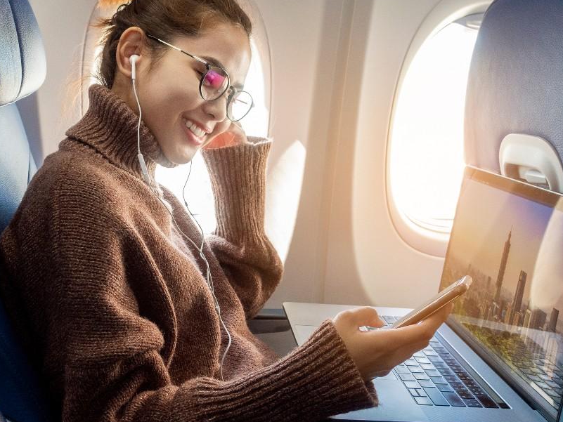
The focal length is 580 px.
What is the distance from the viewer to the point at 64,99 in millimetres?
1695

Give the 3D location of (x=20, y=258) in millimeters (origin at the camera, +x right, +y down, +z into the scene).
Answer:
(-419, 77, 908)

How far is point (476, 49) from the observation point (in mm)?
1297

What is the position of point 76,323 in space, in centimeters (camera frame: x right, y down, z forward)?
(-31, 17, 85)

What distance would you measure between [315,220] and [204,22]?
3.12ft

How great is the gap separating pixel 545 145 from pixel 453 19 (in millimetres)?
885

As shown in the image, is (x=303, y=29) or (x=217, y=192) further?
(x=303, y=29)

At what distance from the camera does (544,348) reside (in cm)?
99

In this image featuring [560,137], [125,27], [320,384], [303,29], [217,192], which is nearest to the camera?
[320,384]

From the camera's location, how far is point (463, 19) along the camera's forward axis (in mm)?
1850

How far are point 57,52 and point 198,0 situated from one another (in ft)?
2.20

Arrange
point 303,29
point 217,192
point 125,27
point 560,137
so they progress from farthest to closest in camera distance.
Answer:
point 303,29 → point 217,192 → point 125,27 → point 560,137

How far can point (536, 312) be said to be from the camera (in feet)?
3.34

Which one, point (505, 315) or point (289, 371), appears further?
point (505, 315)

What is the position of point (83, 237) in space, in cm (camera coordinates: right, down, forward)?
(-30, 4, 87)

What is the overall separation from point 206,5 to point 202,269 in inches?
23.3

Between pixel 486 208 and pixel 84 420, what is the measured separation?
0.88 metres

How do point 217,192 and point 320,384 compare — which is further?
point 217,192

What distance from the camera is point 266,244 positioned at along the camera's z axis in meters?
1.49

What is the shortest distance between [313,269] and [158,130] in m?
1.00

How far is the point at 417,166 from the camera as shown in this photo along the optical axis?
2.03m

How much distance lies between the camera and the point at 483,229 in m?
1.25

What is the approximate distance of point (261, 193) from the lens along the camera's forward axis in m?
1.50
